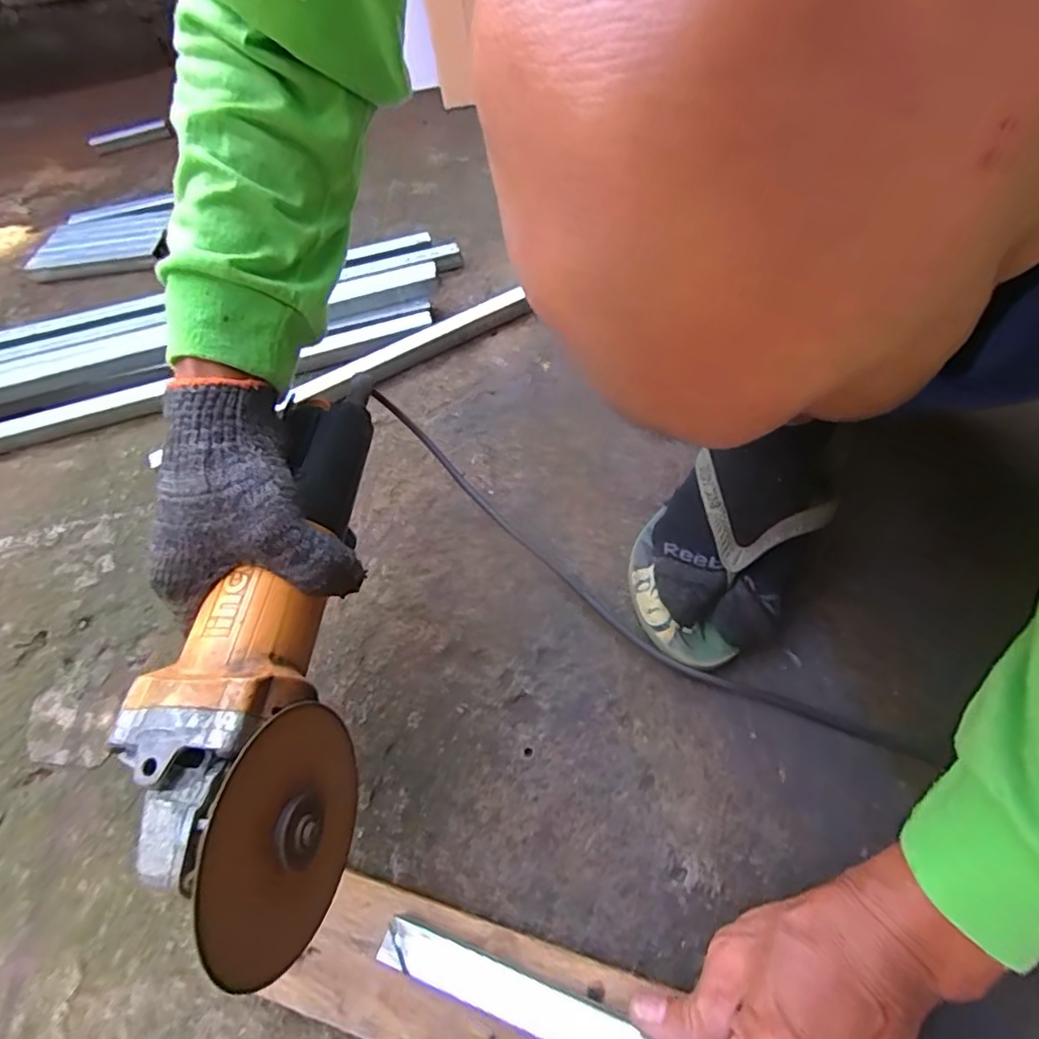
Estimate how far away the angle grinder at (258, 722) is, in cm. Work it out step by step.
Edge pixels: (292, 405), (269, 985)
True size ≈ 30.5 cm
Apparent size = sqrt((292 - 269)^2 + (985 - 405)^2) = 580 px
Focal length ≈ 590 px
Distance = focal length * true size / apparent size = 590 * 30.5 / 580 = 31.0 cm
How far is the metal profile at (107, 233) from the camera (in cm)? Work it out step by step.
Edge pixels: (26, 270), (172, 195)
True size ≈ 22.4 cm
Apparent size = sqrt((172 - 26)^2 + (270 - 195)^2) = 164 px
Distance = focal length * true size / apparent size = 590 * 22.4 / 164 = 80.6 cm
